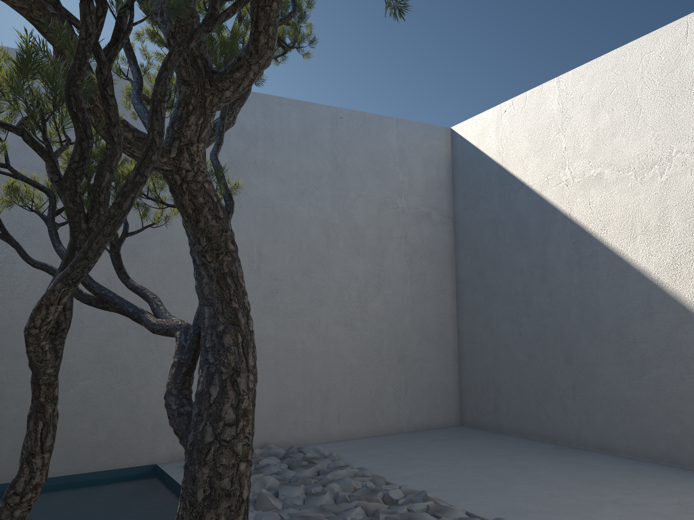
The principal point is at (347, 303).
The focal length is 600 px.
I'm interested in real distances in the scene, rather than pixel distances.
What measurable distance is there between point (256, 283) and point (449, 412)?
84.7 inches

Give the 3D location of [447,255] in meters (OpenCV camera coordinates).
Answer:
(0.92, -0.44, 5.50)

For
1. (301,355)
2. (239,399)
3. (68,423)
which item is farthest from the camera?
(301,355)

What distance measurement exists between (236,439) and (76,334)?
9.92 ft

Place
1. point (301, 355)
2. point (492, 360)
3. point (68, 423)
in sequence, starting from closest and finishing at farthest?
1. point (68, 423)
2. point (301, 355)
3. point (492, 360)

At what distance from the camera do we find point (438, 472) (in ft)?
12.2

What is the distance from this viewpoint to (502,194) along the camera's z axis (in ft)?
16.4

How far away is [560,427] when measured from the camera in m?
4.48

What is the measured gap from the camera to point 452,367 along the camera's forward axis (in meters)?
5.46

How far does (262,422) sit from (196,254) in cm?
324

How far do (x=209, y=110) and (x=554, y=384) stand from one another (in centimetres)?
383

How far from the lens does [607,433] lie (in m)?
4.12

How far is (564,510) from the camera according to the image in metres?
2.88

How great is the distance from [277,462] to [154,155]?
11.3 ft

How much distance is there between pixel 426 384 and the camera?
5.30 metres

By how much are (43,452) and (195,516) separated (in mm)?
338

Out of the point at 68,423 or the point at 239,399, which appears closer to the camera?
the point at 239,399

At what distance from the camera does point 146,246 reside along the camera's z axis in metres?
4.19

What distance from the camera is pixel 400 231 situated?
207 inches

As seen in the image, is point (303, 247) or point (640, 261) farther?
point (303, 247)

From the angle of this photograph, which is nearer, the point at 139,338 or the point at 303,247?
the point at 139,338

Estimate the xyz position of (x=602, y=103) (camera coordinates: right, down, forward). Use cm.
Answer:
(178, -139, 416)

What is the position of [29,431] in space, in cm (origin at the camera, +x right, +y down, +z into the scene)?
(-60, 24, 114)
